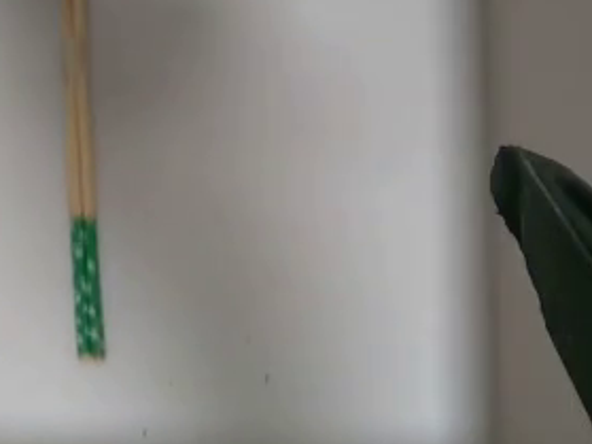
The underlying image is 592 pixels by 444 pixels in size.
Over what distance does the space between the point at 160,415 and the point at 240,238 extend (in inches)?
3.76

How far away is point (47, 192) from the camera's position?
0.338 m

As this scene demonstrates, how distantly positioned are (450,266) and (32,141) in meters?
0.219

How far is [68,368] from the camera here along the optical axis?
337 mm

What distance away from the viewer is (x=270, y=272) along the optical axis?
13.77 inches

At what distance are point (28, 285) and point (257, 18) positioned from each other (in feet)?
0.589

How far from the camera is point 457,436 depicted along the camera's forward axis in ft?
1.178

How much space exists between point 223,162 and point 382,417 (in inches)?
5.79

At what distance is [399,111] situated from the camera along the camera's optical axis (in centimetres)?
36.0

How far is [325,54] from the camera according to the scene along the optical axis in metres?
0.357

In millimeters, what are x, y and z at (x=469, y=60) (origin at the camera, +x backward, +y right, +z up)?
(-361, 85, 81)

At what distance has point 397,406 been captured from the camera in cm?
35.7

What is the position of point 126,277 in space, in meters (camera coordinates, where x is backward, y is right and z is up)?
(-0.340, -0.085, -0.028)

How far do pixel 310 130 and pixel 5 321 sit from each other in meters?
0.182

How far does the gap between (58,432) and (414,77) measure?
9.92 inches

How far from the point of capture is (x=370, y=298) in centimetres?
35.6

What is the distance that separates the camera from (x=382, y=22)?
0.360 m

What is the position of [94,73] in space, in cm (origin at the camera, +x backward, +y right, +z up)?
(-34.4, -10.4, 7.6)
